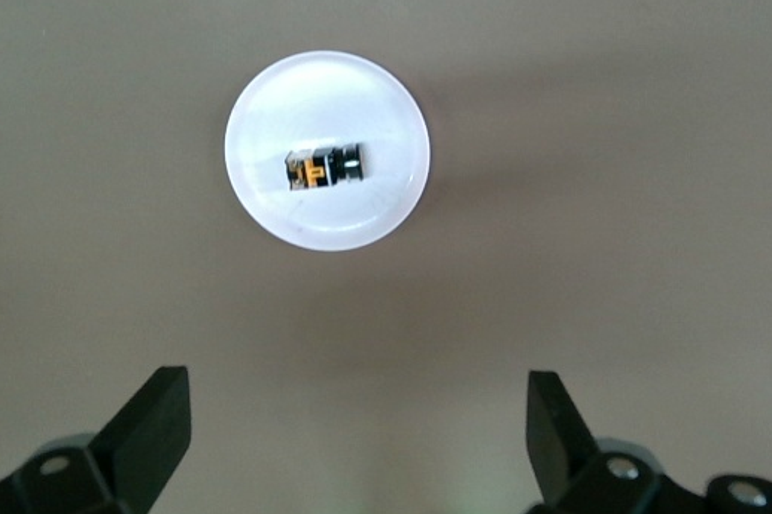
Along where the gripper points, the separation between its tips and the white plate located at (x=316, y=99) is 14.5 inches.
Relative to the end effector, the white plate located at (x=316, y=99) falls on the left.
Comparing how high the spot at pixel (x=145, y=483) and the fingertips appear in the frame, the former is lower.
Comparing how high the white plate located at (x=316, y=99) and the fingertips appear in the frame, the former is higher.
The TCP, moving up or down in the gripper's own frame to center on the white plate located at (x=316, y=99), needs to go 3.4 inches up.
